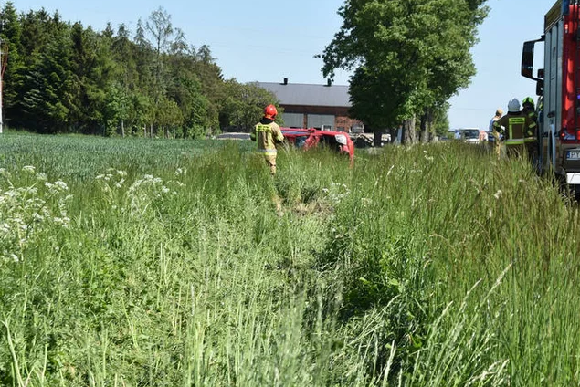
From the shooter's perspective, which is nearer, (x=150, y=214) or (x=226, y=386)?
(x=226, y=386)

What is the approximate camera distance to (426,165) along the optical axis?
9.42 m

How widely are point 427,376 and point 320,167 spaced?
10.9 metres

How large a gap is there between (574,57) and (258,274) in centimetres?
942

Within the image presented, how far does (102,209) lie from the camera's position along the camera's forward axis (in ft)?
26.3

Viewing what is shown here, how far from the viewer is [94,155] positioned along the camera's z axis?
830 inches

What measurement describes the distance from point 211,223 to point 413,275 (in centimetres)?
437

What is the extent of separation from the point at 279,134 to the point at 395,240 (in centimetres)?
908

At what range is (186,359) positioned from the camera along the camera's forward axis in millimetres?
3939

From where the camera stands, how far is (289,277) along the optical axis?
6869 millimetres

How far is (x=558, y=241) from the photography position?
177 inches

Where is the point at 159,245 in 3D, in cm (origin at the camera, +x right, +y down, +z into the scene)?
(-117, 47, 756)

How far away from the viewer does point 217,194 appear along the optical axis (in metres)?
11.1

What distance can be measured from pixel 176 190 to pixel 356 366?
6879mm

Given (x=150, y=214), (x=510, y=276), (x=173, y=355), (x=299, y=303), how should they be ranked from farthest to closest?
(x=150, y=214) → (x=173, y=355) → (x=510, y=276) → (x=299, y=303)

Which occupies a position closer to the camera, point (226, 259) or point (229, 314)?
point (229, 314)

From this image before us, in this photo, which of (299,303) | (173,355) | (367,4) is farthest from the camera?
(367,4)

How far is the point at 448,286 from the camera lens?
419 cm

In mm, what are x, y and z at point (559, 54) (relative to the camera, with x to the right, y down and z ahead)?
(4508, -2332, 13764)

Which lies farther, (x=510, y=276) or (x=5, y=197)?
(x=5, y=197)

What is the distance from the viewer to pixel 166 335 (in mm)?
5181

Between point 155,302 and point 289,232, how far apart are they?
1987mm

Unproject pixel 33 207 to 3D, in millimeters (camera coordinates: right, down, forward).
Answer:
(-2037, 113, 6744)
